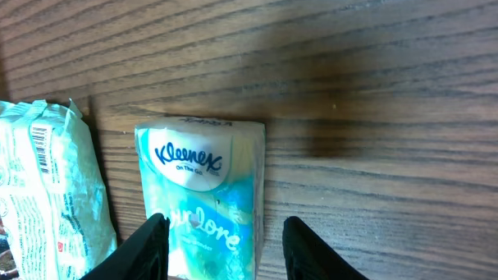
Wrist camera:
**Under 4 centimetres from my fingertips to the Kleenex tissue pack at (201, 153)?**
yes

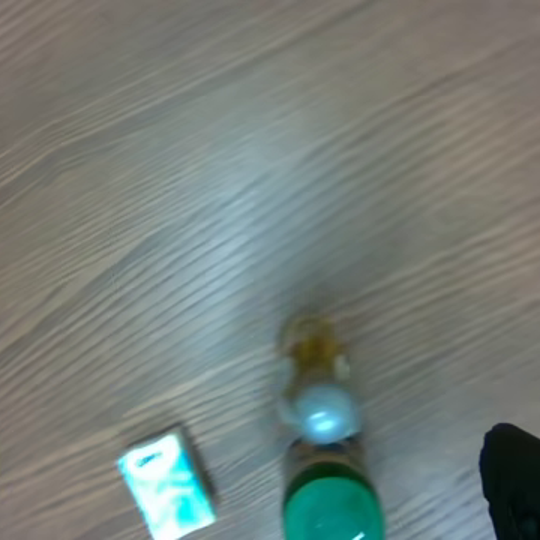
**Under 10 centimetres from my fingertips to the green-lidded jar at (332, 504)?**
no

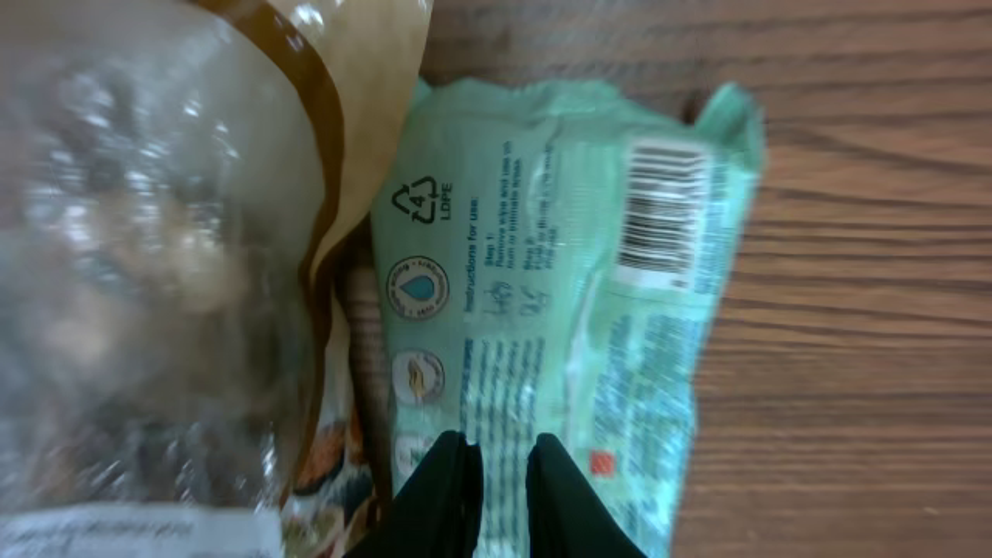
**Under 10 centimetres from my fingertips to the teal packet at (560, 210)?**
yes

